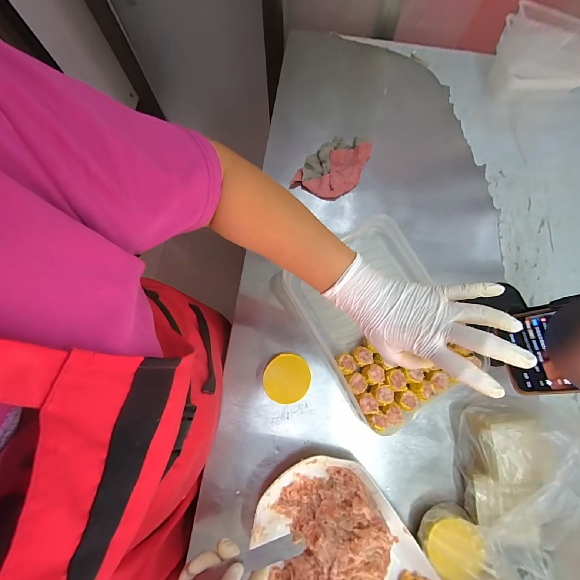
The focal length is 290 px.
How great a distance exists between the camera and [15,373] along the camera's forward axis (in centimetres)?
13.8

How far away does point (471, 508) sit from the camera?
0.41 m

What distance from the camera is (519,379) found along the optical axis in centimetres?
28.9

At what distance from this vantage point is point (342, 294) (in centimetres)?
29.4

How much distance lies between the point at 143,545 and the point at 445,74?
1.01 meters

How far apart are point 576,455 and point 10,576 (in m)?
0.54

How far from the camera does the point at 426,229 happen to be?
0.54 metres

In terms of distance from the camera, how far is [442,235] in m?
0.54

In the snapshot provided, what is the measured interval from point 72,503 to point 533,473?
525 millimetres

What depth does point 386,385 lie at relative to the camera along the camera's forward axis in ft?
1.45

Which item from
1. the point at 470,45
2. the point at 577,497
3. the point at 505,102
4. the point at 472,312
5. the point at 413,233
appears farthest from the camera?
the point at 470,45

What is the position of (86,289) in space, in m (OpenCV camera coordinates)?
(-0.115, 0.000, 0.165)

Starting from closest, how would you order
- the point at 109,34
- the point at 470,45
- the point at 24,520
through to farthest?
the point at 24,520
the point at 470,45
the point at 109,34

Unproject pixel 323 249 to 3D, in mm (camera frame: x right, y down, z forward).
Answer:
(33, -40, 288)

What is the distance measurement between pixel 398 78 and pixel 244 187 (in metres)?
0.60

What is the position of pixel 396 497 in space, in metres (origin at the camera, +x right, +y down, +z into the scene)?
(0.162, 0.315, 0.441)

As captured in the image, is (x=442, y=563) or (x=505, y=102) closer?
(x=442, y=563)

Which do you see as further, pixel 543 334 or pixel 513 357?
pixel 543 334

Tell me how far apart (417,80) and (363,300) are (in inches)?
24.54

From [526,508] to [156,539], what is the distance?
1.594ft

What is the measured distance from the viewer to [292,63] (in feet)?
2.10

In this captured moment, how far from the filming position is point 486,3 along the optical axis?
1.960ft
